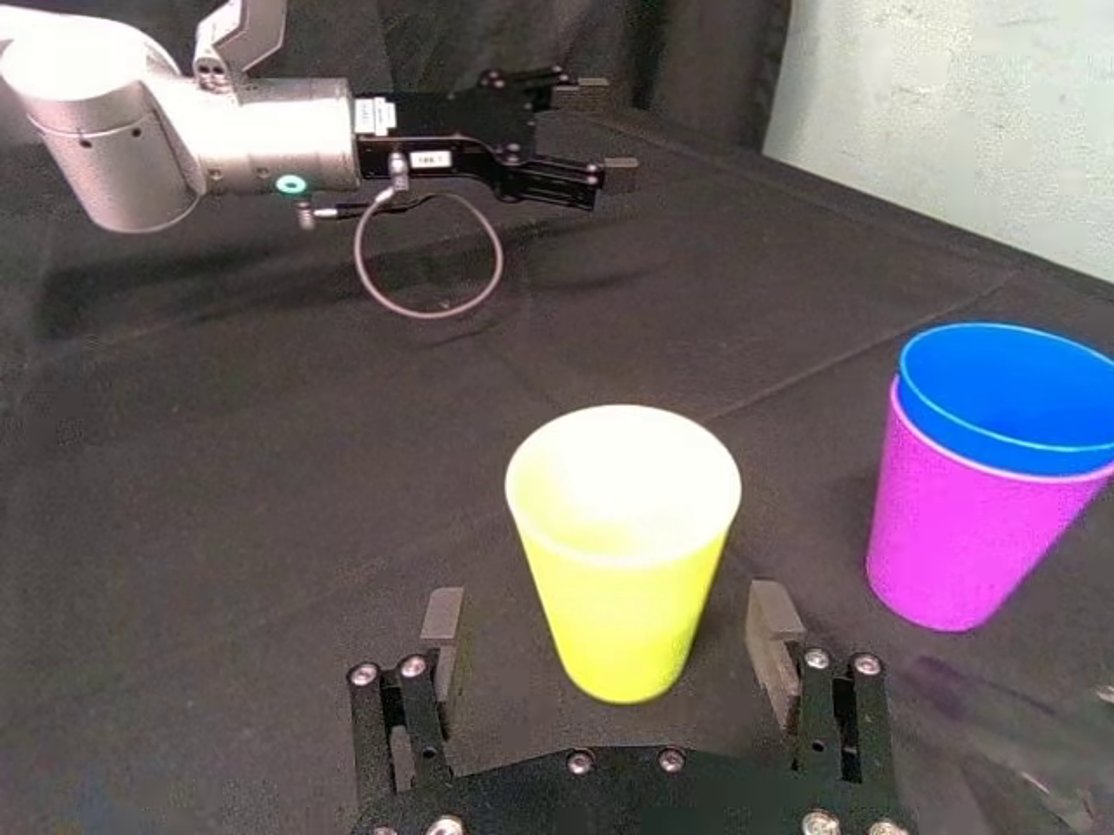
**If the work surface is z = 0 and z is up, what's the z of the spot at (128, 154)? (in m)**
0.118 meters

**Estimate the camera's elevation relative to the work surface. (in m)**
0.212 meters

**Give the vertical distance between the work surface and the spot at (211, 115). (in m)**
0.130 meters

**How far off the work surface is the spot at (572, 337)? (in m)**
0.000 meters

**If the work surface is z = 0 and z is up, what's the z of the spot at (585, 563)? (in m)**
0.084 meters

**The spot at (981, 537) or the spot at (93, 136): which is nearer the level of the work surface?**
The spot at (981, 537)

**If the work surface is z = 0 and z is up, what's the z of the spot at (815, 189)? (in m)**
0.000 meters

